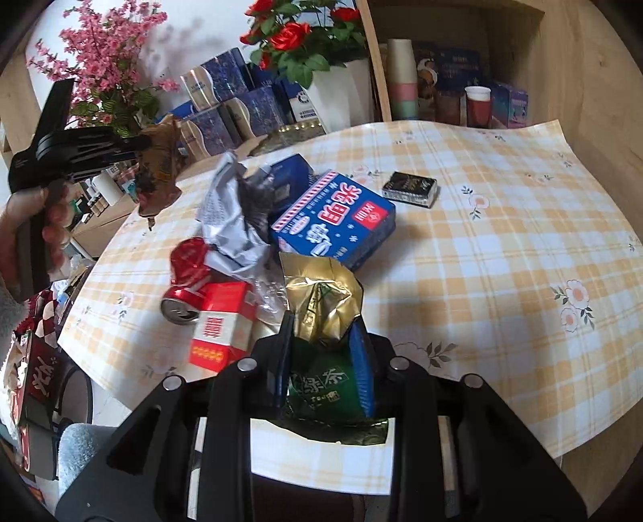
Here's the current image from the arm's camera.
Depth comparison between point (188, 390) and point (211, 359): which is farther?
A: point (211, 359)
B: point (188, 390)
A
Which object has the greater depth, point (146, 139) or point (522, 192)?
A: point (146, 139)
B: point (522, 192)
B
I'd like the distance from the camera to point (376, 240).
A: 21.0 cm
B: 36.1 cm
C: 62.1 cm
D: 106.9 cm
A
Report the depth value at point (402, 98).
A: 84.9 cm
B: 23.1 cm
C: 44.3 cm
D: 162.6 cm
C
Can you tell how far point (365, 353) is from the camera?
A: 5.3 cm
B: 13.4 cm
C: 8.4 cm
C
